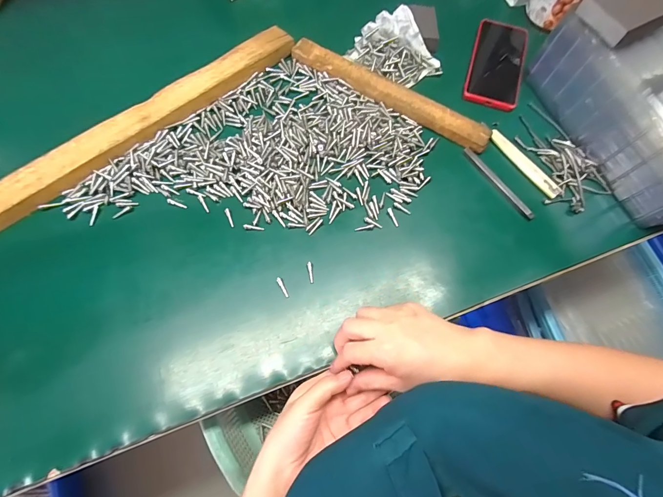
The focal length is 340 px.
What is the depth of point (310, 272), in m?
0.396
